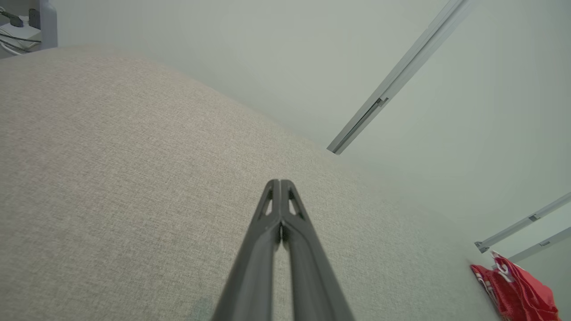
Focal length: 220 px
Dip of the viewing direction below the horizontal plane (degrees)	32
